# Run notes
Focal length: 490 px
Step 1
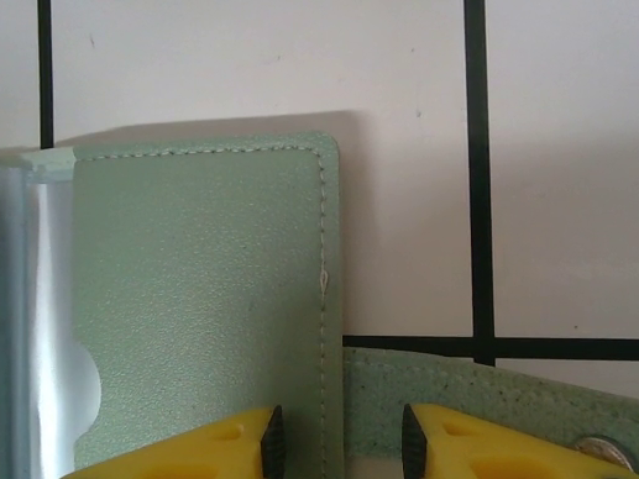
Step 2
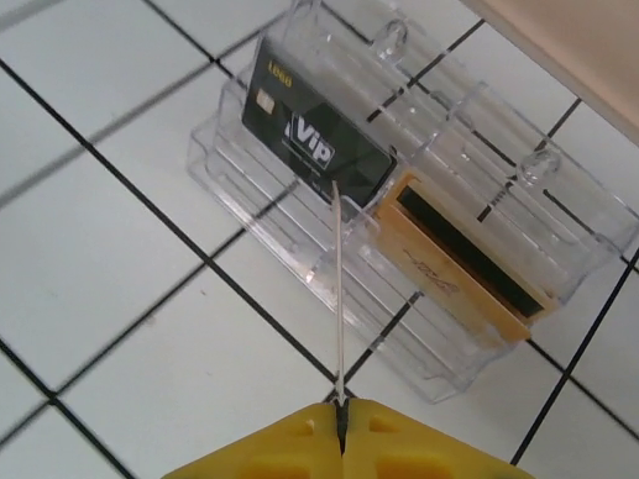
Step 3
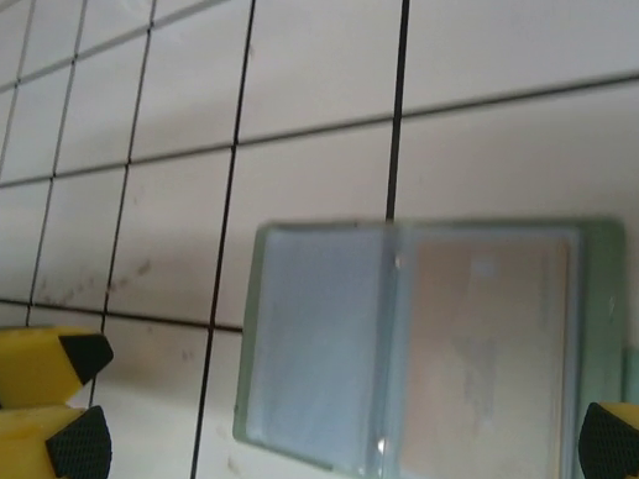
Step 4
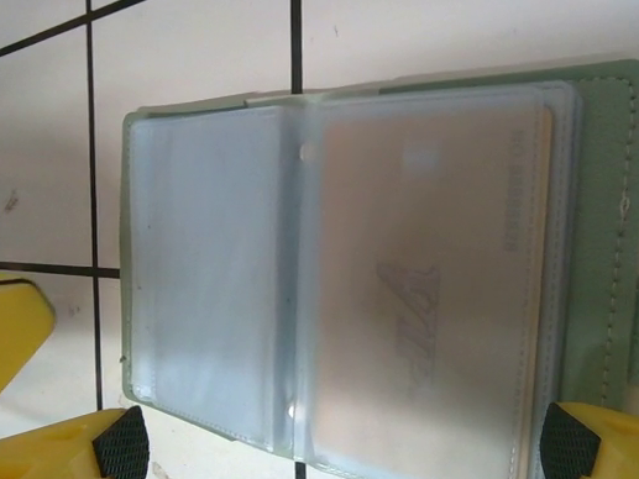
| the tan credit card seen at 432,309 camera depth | 11 cm |
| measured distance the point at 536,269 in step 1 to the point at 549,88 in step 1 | 3 cm |
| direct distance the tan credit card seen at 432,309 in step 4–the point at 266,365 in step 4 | 5 cm |
